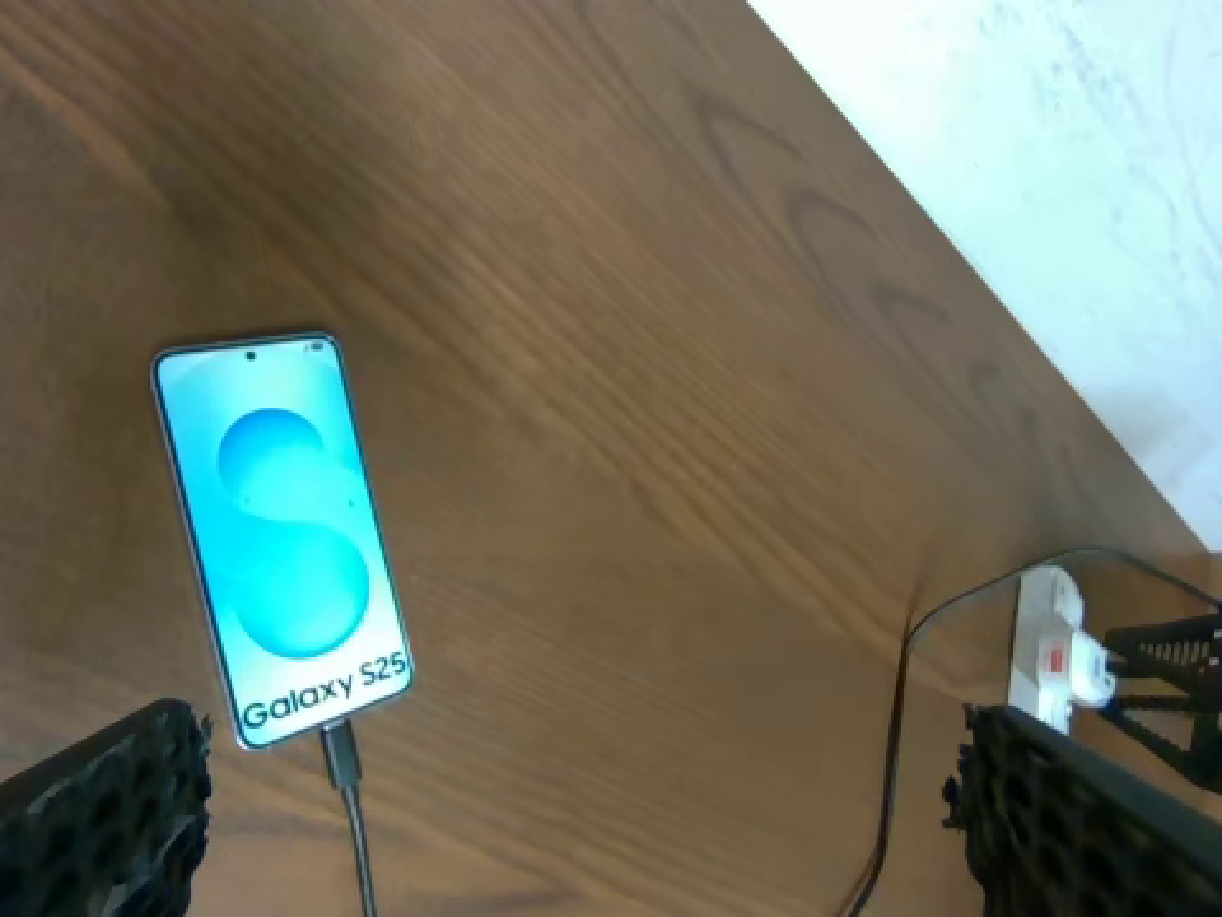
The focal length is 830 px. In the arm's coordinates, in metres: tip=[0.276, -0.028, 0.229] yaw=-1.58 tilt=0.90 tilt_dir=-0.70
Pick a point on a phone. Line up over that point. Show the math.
Phone: at (309, 635)
Spot straight below the gripper: (132, 659)
Error right in the picture ≈ 0.058 m
Error up in the picture ≈ 0.009 m
Picture right, in the arm's axes = (cos(yaw), sin(yaw)) = (cos(-1.58), sin(-1.58)) = (-0.009, -1.000)
Picture up, in the arm's axes = (-sin(yaw), cos(yaw)) = (1.000, -0.009)
Move = error right × picture right + error up × picture up = 0.058 × (-0.009, -1.000) + 0.009 × (1.000, -0.009) = (0.008, -0.058) m
New position = tip + move = (0.276, -0.028) + (0.008, -0.058) = (0.284, -0.086) m
Distance to move = √(0.008² + (-0.058)²) = 0.059 m
Lined up before moving (within 0.02 m)? 0.059 ≥ 0.02, so no
